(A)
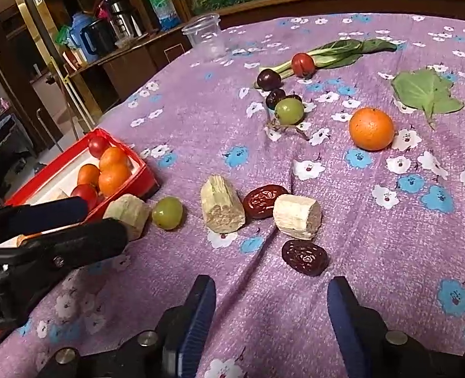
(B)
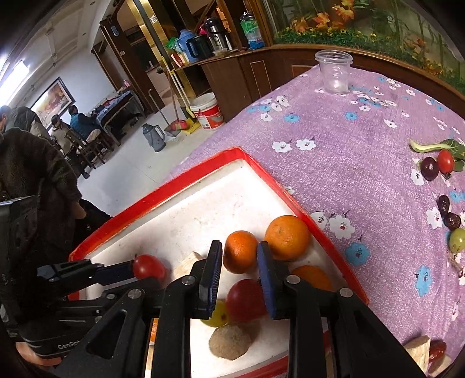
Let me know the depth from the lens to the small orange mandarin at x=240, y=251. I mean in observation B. approximately 0.124 m
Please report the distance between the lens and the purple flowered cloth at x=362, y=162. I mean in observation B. approximately 0.169 m
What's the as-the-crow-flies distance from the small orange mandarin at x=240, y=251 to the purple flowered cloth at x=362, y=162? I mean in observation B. approximately 0.172 m
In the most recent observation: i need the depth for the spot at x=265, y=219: approximately 0.166 m
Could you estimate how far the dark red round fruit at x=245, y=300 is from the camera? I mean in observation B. approximately 0.104 m
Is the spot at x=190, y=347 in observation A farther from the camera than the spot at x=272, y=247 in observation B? no
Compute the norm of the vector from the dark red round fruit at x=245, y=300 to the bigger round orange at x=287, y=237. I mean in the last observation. approximately 0.053 m
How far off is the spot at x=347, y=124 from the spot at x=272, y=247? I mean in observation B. approximately 0.219 m
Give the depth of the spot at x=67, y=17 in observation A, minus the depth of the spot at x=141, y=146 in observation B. -0.634 m
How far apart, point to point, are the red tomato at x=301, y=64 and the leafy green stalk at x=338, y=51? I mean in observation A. approximately 0.078 m
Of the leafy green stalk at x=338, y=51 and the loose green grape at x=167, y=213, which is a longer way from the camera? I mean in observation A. the leafy green stalk
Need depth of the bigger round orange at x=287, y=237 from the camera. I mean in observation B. approximately 0.123 m
